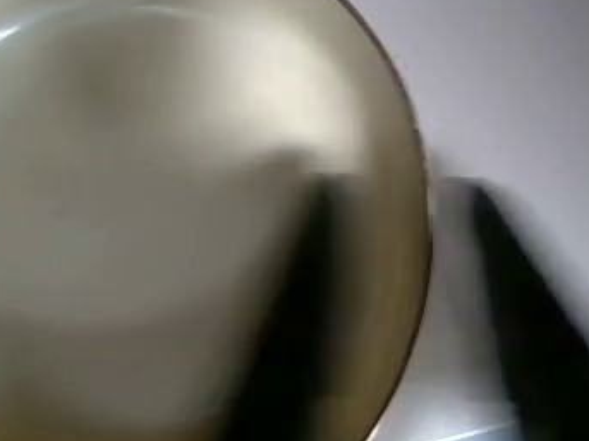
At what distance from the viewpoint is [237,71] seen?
146 millimetres

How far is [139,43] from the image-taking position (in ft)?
0.497

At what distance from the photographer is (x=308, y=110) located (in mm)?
143

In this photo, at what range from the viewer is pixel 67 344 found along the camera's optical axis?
156 mm

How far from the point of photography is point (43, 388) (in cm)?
15.5

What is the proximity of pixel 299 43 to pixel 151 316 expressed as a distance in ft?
0.264

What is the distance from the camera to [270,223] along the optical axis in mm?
146

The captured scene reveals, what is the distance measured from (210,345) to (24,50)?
0.092 metres

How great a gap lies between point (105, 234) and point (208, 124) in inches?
1.58

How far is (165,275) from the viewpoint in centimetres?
15.2

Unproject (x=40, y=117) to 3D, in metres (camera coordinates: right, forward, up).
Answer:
(-0.067, 0.157, 0.028)

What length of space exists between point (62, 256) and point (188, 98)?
0.176 ft

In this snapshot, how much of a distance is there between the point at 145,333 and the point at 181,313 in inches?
0.44

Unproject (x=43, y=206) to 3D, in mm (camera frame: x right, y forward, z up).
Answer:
(-66, 158, 4)

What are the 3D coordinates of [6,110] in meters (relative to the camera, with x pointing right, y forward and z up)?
(-0.076, 0.157, 0.029)

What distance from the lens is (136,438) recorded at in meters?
0.150

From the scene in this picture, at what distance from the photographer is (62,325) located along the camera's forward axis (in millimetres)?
157

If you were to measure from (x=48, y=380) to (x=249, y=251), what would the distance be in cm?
6.3
